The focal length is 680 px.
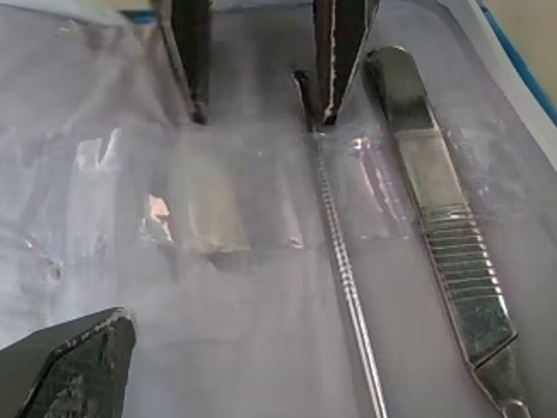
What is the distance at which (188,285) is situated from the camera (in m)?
0.110

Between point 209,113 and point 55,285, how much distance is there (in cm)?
4.9

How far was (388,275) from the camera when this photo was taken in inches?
4.34

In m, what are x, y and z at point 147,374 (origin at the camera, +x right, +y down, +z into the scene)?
(-0.019, 0.024, 0.099)

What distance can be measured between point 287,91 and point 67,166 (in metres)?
0.048

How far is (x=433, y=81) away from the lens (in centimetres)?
15.2

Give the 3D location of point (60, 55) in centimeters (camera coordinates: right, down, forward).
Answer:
(-5.2, -3.6, 16.5)

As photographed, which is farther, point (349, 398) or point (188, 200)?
point (188, 200)

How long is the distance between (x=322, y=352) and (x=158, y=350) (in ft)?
0.081

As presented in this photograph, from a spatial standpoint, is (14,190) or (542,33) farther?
(542,33)

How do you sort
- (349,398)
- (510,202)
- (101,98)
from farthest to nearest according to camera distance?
(101,98) → (510,202) → (349,398)

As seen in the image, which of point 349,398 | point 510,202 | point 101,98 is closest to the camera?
point 349,398

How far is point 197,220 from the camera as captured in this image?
0.121 metres

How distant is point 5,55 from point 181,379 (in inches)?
4.04

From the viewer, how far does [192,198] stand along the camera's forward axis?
12.5 centimetres

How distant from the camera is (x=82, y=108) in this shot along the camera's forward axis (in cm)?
14.7

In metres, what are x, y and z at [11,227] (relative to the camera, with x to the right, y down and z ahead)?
(-0.046, 0.003, 0.119)

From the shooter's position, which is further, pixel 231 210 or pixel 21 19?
pixel 21 19

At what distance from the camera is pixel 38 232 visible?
0.119 m

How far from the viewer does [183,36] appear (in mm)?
140

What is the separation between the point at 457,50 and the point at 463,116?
2.8cm

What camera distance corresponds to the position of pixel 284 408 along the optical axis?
0.094 m
